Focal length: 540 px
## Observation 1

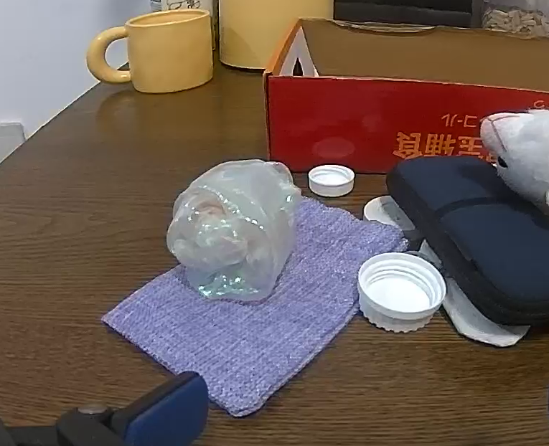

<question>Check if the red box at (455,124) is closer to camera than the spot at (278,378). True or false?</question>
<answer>False</answer>
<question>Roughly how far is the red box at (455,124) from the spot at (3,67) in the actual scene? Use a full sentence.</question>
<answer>The 3D distance between the red box at (455,124) and the spot at (3,67) comes to 93.6 centimeters.</answer>
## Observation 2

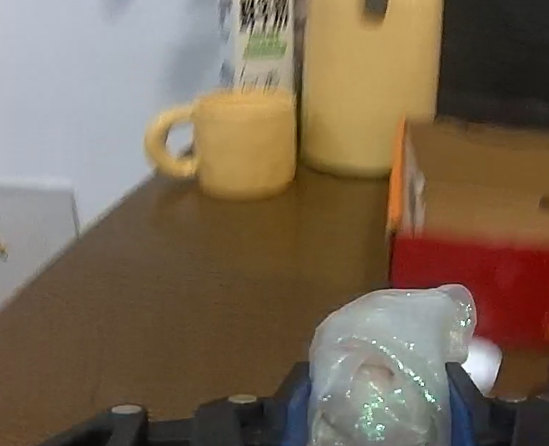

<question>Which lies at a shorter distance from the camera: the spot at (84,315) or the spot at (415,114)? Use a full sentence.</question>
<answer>When the spot at (84,315) and the spot at (415,114) are compared by distance to the camera, the closer is the spot at (84,315).</answer>
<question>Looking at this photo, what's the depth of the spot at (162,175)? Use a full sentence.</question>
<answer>In camera coordinates, the spot at (162,175) has a depth of 54.3 centimeters.</answer>
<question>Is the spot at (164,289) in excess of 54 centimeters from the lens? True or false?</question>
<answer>False</answer>
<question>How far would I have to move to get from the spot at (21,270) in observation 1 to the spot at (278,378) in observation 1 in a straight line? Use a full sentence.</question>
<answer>The distance of the spot at (21,270) in observation 1 from the spot at (278,378) in observation 1 is about 18.1 centimeters.</answer>
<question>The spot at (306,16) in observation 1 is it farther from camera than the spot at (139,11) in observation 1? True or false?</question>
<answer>False</answer>
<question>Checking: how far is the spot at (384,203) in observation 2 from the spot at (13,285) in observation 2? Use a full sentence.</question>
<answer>The spot at (13,285) in observation 2 lies at a distance from the spot at (384,203) in observation 2 of about 96.9 centimeters.</answer>
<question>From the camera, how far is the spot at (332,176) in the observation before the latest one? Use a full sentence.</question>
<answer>From the look of it, the spot at (332,176) in the observation before the latest one is 35.3 centimeters from the camera.</answer>
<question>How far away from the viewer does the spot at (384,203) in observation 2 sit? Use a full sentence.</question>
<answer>The spot at (384,203) in observation 2 is at a depth of 45.5 centimeters.</answer>
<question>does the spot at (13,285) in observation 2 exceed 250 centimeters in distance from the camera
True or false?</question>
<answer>False</answer>
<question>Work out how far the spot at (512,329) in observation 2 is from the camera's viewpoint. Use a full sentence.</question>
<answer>The image puts the spot at (512,329) in observation 2 at a depth of 25.6 centimeters.</answer>
